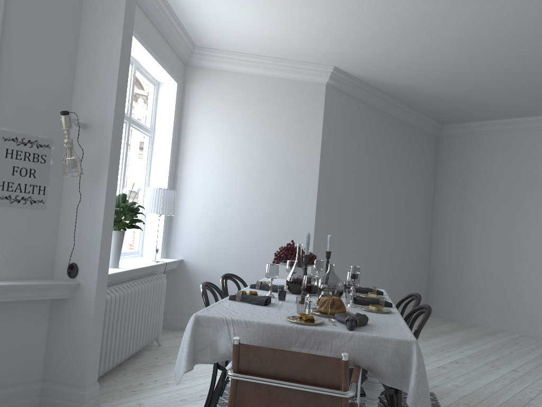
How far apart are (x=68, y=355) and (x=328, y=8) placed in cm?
357

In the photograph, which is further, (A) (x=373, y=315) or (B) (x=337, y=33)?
(B) (x=337, y=33)

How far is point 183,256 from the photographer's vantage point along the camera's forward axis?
557 centimetres

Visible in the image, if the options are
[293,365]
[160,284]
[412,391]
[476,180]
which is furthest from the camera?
[476,180]

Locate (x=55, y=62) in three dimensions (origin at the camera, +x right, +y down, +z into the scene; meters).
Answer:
(-1.40, -0.91, 3.04)

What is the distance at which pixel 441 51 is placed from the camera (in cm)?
509

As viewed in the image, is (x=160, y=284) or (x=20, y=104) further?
(x=160, y=284)

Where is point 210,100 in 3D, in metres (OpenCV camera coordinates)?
(-0.73, -1.25, 5.69)

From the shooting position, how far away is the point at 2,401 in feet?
9.35

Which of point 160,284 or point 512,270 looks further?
point 512,270

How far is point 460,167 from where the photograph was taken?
8.09 meters

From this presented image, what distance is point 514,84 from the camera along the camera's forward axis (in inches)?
233

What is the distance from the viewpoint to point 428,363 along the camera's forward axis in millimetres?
4989

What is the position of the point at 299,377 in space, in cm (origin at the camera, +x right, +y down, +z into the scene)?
(11, 69, 185)

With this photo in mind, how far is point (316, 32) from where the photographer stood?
16.0ft

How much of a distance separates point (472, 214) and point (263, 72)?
4.43 meters

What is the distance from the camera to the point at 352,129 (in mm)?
6403

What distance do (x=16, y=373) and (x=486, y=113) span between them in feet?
23.1

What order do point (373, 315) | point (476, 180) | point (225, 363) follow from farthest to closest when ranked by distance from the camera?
point (476, 180), point (225, 363), point (373, 315)

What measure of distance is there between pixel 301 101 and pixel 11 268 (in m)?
3.96

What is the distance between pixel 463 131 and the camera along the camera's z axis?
8.04m

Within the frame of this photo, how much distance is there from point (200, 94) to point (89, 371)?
3599 millimetres

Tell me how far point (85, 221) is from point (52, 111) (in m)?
0.75
